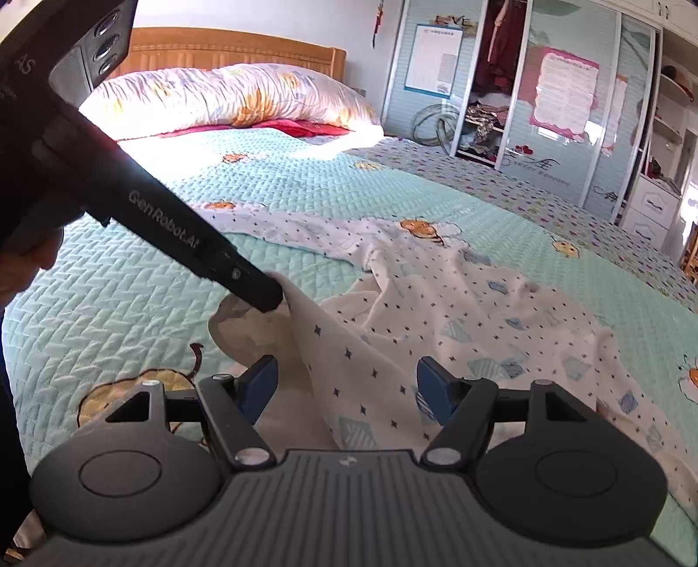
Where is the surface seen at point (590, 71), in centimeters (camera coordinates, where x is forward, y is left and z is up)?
(139.4, -163.8, 145.7)

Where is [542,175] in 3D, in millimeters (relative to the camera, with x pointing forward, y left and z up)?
(1947, -1372, 783)

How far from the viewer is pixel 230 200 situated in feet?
1.766

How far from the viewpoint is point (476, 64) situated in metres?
1.930

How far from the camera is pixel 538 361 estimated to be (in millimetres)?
270

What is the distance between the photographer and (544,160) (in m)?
1.897

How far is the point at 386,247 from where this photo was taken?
430 mm

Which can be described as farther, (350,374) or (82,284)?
(82,284)

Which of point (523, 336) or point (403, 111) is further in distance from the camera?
point (403, 111)

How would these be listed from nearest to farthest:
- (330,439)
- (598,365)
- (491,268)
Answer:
1. (330,439)
2. (598,365)
3. (491,268)

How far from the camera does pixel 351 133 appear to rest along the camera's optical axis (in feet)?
5.093

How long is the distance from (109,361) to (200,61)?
1.526 meters

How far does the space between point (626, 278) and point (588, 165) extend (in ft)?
5.652

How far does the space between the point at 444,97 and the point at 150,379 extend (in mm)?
2668

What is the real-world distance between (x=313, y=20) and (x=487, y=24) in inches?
52.02

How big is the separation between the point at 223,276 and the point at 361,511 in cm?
10.5

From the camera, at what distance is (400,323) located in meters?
0.283

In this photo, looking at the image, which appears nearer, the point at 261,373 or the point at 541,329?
the point at 261,373

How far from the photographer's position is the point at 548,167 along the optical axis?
6.232 feet

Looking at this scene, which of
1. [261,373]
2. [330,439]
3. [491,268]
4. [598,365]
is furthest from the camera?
[491,268]

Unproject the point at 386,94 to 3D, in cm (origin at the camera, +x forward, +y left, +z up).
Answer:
(246.3, -31.1, 163.6)

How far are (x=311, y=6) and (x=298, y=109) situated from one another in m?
1.045

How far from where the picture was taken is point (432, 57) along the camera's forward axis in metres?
2.088
